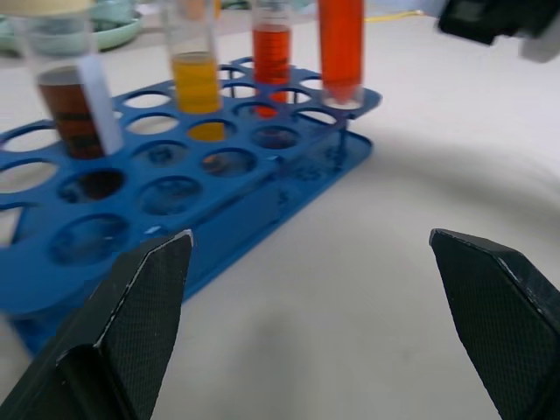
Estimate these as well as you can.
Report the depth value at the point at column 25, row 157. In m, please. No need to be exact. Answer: About 0.18 metres
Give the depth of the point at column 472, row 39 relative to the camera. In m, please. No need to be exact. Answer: About 0.17 metres
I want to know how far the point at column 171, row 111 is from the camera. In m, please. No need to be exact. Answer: About 0.22 metres
